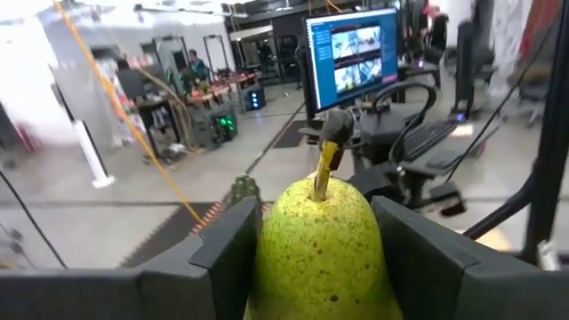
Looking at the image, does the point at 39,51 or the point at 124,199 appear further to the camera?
the point at 39,51

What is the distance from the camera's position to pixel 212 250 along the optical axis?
2.61 inches

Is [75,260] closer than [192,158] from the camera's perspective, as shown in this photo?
Yes

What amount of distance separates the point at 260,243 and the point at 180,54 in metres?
5.701

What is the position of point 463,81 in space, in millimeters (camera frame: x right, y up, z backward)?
(1920, 882, -3097)

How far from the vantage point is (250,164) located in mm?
3814

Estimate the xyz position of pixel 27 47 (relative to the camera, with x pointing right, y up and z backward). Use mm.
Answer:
(-3965, 1757, -4355)

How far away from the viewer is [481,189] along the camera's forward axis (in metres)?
2.379

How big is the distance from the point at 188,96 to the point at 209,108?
39.3 centimetres

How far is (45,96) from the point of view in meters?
4.577

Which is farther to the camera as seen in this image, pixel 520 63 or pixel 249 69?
pixel 249 69

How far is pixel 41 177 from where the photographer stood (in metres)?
4.737

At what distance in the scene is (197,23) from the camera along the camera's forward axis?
17.505 feet

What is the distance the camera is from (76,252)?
2.566 meters

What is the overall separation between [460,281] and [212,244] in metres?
0.055

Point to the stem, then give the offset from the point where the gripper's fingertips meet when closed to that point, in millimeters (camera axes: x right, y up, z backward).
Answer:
(322, 169), offset (0, 17, 29)

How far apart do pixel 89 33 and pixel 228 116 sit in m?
2.506

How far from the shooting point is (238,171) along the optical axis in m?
3.693
